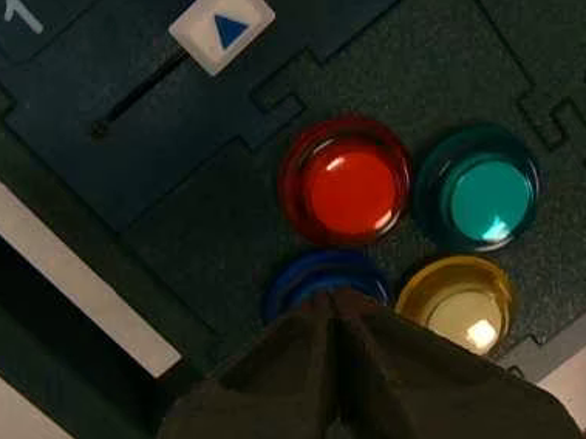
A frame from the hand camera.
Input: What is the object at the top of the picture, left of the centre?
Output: It is a small white slider knob with a triangle printed on it.
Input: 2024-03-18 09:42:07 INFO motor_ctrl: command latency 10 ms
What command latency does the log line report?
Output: The log line reports a command latency of 10 ms.
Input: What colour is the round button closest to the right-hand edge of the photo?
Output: It is teal, a bluish green.
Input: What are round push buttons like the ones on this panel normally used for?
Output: They are pressed to operate or trigger something on a device.
Input: Tell me if pixel column 47, row 142 is nearer to the camera than 8 cm. Yes or no?
Output: No.
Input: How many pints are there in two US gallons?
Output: There are 16 US pints in two US gallons.
Input: For this image, determine the depth of the blue button located at column 302, row 275. Report lengths in centimeters. Leave out the unit.
Output: 16.3
Input: Pixel column 532, row 308 and pixel column 492, row 421: which of them is farther from the lens?
Output: pixel column 532, row 308
